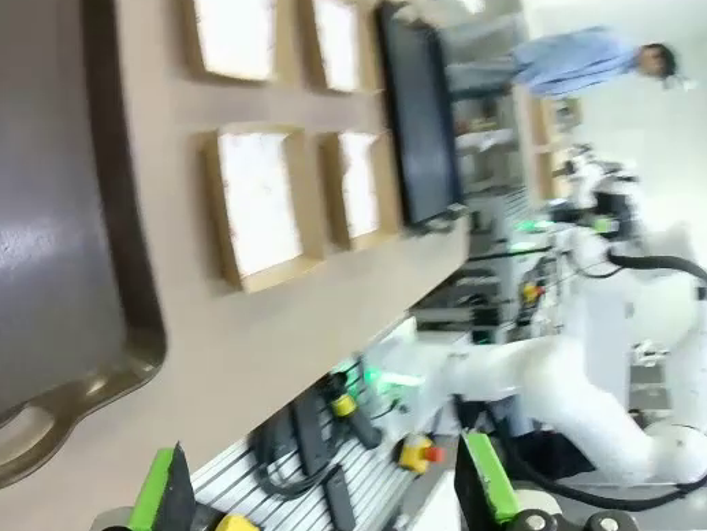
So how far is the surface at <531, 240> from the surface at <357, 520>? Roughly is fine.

1962 mm

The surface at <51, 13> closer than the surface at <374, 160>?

yes

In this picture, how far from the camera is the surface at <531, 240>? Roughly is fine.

2491 mm

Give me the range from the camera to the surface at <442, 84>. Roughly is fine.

932 mm

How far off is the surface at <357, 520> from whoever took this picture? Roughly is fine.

880 mm

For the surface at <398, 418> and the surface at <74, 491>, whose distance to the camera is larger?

the surface at <398, 418>

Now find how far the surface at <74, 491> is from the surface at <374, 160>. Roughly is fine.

554 mm

